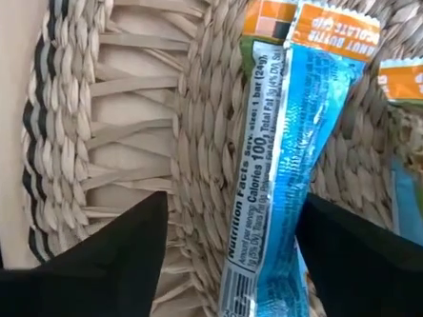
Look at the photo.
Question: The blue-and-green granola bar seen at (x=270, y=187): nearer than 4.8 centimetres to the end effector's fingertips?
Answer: Yes.

